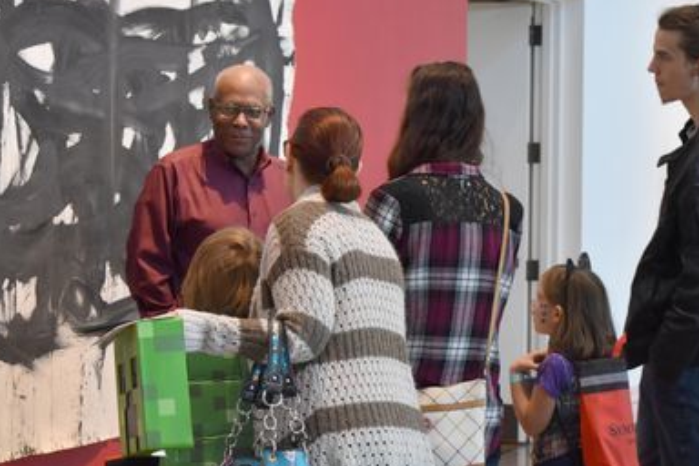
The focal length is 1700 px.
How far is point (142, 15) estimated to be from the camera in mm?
4995

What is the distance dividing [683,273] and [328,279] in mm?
1215

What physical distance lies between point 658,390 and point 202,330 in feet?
4.80

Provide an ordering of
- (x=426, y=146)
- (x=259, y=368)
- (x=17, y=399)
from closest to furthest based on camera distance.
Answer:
(x=259, y=368) < (x=426, y=146) < (x=17, y=399)

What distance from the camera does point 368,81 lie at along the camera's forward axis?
21.3 ft

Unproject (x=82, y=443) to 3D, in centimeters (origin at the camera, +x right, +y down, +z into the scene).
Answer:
(-75, 59, 479)

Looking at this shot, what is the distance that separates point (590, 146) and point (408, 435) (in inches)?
273

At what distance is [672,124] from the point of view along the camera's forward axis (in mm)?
11987

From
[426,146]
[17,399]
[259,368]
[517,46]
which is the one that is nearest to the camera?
[259,368]

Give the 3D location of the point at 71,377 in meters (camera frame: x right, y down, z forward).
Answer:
(-0.78, 0.40, 4.75)

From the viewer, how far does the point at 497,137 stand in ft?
32.3

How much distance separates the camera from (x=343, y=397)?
3137 millimetres

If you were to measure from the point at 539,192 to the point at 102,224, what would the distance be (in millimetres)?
5319

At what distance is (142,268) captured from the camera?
14.0ft

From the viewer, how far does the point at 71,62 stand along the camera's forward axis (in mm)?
4676

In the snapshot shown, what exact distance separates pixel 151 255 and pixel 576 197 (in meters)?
5.89

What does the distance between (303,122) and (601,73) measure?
7108 mm

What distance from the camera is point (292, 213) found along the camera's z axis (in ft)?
10.4

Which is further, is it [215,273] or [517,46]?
[517,46]

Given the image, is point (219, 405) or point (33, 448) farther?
point (33, 448)

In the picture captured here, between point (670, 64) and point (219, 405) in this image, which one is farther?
point (670, 64)

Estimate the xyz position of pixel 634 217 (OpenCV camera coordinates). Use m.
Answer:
(1.85, -0.10, 11.07)

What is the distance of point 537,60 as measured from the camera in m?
9.81
